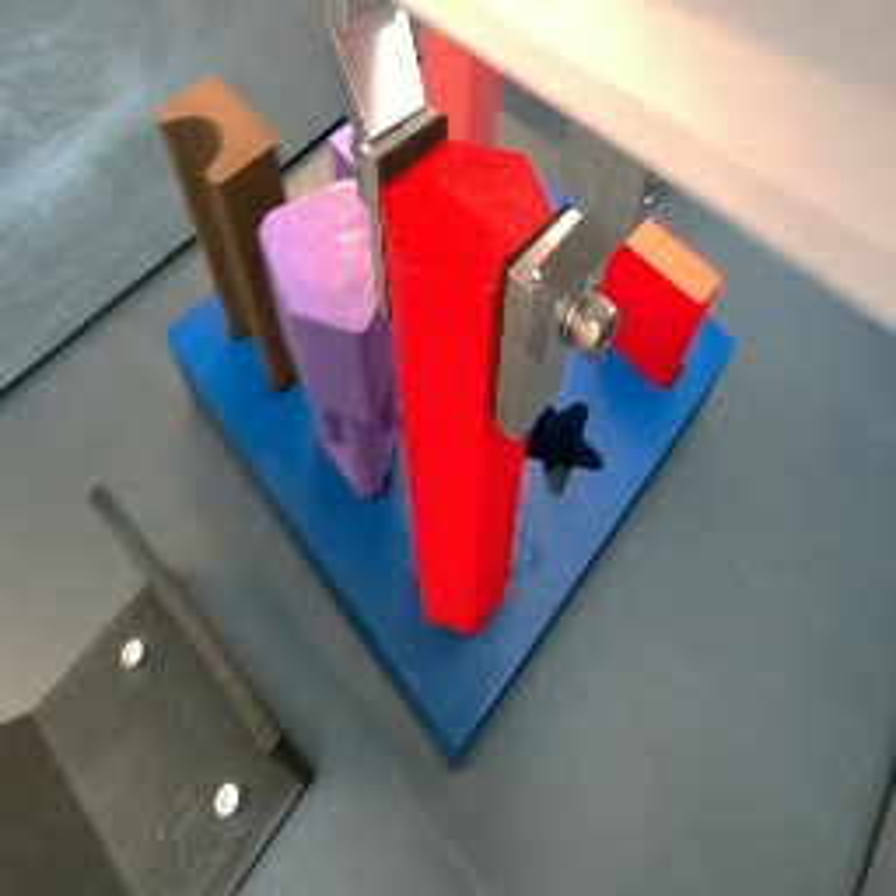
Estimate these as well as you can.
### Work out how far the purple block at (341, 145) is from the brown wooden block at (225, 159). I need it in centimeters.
9.5 centimetres

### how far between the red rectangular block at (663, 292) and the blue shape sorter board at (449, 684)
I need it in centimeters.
16.9 centimetres

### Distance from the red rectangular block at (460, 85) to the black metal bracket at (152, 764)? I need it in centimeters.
29.9 centimetres

